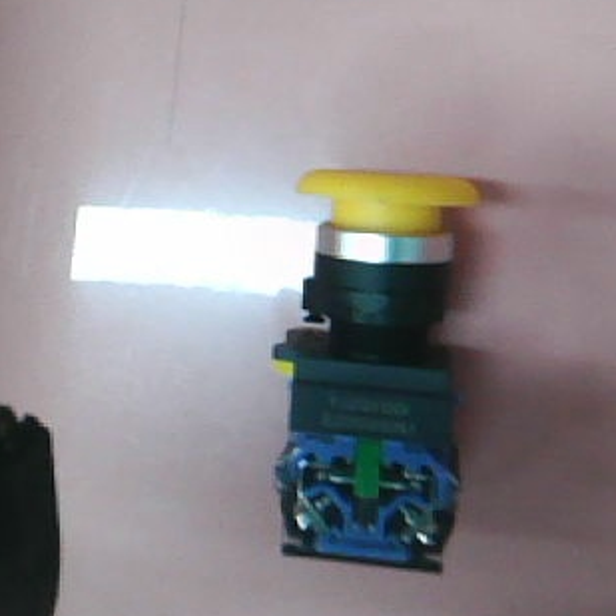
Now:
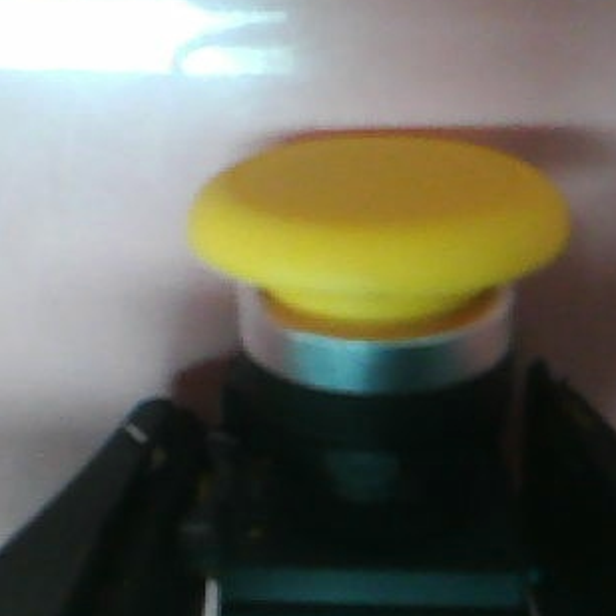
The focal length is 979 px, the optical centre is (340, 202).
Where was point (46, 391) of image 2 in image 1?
[196, 307]
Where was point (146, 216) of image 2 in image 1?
[268, 211]
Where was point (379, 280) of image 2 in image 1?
[388, 211]
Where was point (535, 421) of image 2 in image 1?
on the gripper
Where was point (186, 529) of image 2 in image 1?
on the gripper
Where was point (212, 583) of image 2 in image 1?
on the gripper
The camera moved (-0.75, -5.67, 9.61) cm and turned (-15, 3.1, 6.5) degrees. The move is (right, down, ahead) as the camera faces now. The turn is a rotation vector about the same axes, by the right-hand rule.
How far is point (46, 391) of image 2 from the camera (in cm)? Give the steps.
Match in image 1: (196, 307)
Lens distortion: small
With the camera's turn undone = (196, 307) rotated by (15, -3.1, -6.5) degrees = (139, 68)
Parallax in y = 68 − 391 = -323 px
Pixels from centre = 68 − 202 = -134 px
Depth = (focal length × move down − pixels from centre × move ahead) / parallax = (979 × (-5.67) − (-134) × 9.61) / (-323) = (-5550.93 − (-1287.74)) / (-323) = -4263.19 / (-323) = 13.2 cm
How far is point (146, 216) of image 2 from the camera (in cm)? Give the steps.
Match in image 1: (268, 211)
Lens distortion: small
With the camera's turn undone = (268, 211) rotated by (15, -3.1, -6.5) degrees = (198, -39)
Parallax in y = -39 − 216 = -255 px
Pixels from centre = -39 − 202 = -241 px
Depth = (focal length × move down − pixels from centre × move ahead) / parallax = (979 × (-5.67) − (-241) × 9.61) / (-255) = (-5550.93 − (-2316.01)) / (-255) = -3234.92 / (-255) = 12.7 cm
